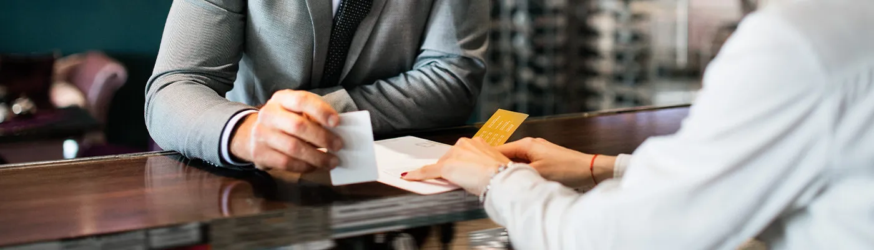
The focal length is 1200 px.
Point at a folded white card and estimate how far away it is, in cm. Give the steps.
Pixel: (409, 162)
Opposite edges: (375, 149), (459, 187)
Size in the image = sqrt((459 - 375)**2 + (187 - 149)**2) = 92 px
Physical size ~ 15.3 cm
Depth = focal length * physical size / size in the image = 1200 * 15.3 / 92 = 199.6 cm
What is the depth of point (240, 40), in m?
2.25
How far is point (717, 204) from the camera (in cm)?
156.6
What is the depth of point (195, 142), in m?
1.96
